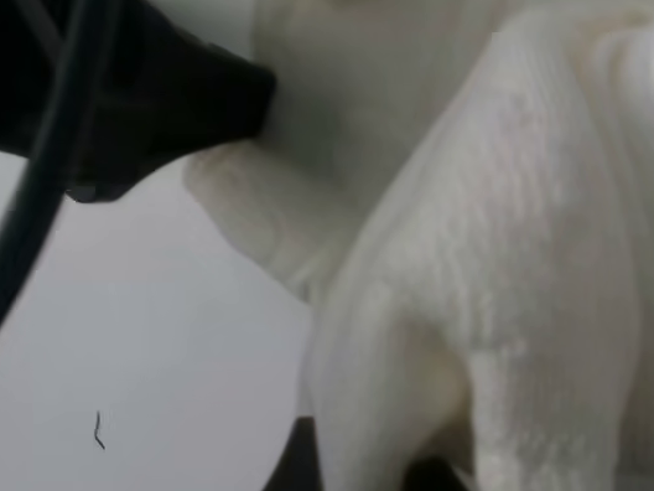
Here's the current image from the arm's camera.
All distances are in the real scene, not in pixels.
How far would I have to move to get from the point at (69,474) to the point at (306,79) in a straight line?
Roughly 21 centimeters.
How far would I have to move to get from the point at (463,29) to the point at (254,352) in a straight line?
Roughly 12 centimeters.
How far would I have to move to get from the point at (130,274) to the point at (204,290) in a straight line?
Roughly 4 centimeters.
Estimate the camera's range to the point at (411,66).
It's roughly 20 centimeters from the lens.
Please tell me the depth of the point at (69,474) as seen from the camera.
I'd say 33 centimeters.
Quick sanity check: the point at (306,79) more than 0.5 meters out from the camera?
no
